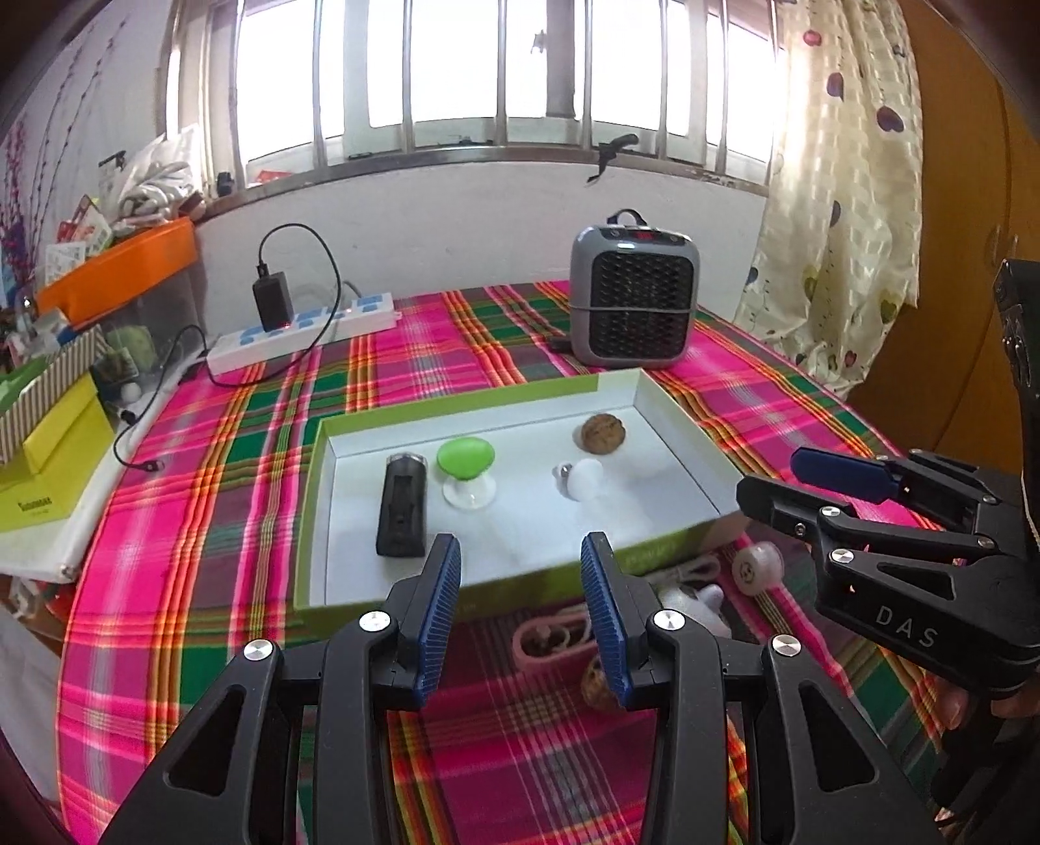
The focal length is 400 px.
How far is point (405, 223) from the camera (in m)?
0.52
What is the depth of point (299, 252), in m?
0.50
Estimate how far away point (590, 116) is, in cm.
46.9
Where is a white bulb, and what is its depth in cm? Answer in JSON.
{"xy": [580, 479], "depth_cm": 22.8}
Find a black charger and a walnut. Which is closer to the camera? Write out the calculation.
Black charger: at (273, 300), depth ≈ 39.0 cm
Walnut: at (602, 432), depth ≈ 25.8 cm
Compare the depths: 25.8 < 39.0
Answer: walnut
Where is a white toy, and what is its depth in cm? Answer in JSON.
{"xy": [699, 606], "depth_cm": 15.6}
